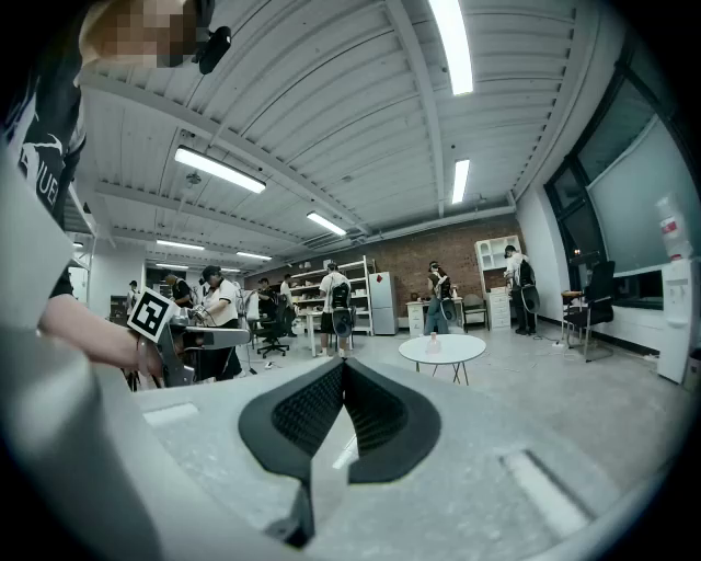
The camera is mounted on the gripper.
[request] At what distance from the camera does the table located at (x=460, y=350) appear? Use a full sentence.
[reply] In camera coordinates, the table located at (x=460, y=350) has a depth of 0.73 m.
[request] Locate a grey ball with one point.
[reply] I'd need a view that shows the grey ball, and this one doesn't.
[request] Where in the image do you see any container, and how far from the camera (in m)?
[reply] (x=435, y=343), 0.78 m
